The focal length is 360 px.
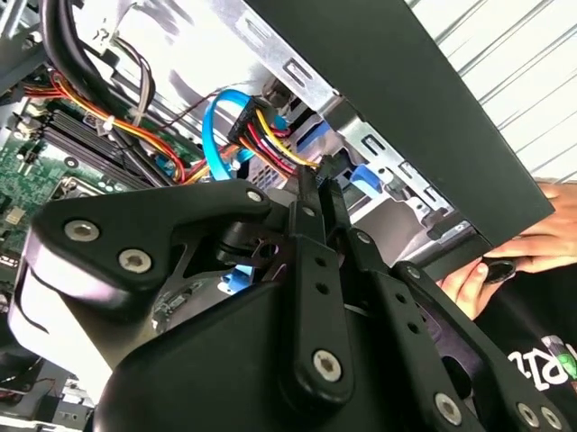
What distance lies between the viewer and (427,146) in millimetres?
155

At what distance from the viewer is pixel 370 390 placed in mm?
73

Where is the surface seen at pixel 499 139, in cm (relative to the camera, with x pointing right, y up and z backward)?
(9.3, 3.3, -15.5)

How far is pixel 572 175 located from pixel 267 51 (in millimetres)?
423

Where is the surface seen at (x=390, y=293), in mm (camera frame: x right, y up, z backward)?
(27, -21, -95)

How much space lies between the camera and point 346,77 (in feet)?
0.439

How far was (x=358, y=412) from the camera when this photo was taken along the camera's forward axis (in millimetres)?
67

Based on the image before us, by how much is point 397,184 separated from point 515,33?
0.220m

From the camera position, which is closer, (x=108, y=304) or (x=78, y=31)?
(x=108, y=304)

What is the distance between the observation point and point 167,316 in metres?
0.480

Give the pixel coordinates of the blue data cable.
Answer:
(208, 137)

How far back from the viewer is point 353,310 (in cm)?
9.5

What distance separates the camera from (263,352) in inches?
2.72

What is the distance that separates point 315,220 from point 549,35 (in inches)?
12.42

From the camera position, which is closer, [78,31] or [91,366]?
[91,366]

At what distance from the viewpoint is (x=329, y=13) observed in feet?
0.392

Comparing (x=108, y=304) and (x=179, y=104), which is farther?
(x=179, y=104)

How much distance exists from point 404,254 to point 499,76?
0.216 metres
